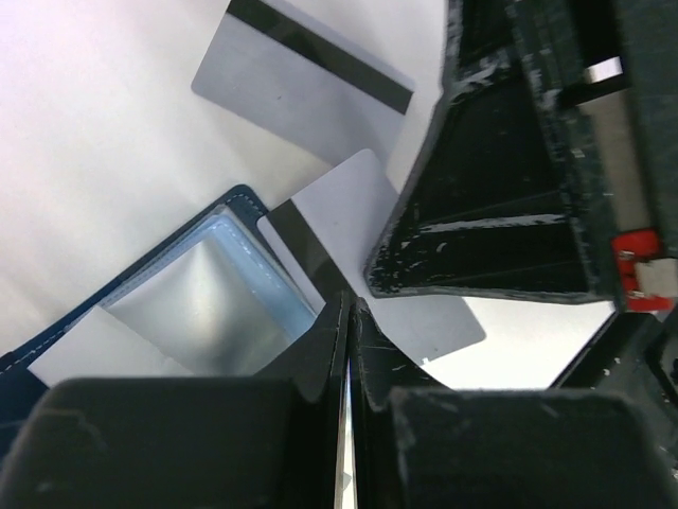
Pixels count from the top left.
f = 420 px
The distance from the camera to the surface at [332, 137] is 0.175 metres.
The distance from the camera to the surface at [35, 469] is 0.030 metres.
The distance from the camera to the surface at [104, 183] is 0.145 metres.
